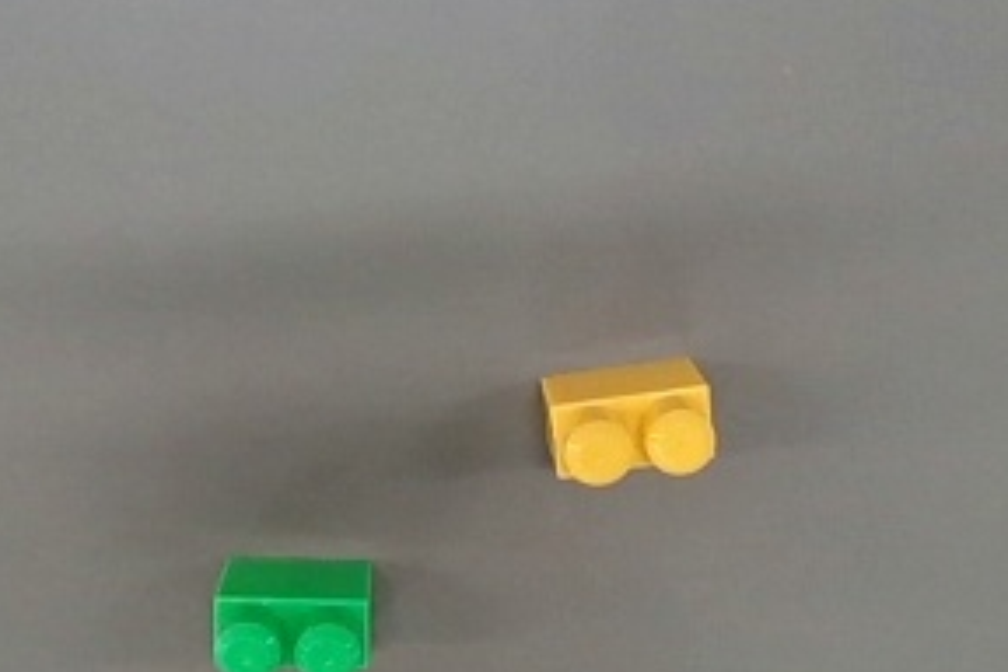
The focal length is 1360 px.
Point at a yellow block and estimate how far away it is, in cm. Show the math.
Location: (628, 418)
Edges: (551, 433), (711, 412)
Apparent size = √((711 - 551)² + (433 - 412)²) = 161 px
True size ≈ 6.1 cm
Depth = focal length × true size / apparent size = 1360 × 6.1 / 161 = 51.5 cm
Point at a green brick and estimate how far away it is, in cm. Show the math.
Location: (299, 617)
Edges: (214, 618), (371, 623)
Apparent size = √((371 - 214)² + (623 - 618)²) = 157 px
True size ≈ 6.3 cm
Depth = focal length × true size / apparent size = 1360 × 6.3 / 157 = 54.6 cm
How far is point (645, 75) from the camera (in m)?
0.534
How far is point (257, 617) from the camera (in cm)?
54.2
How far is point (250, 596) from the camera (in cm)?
54.9
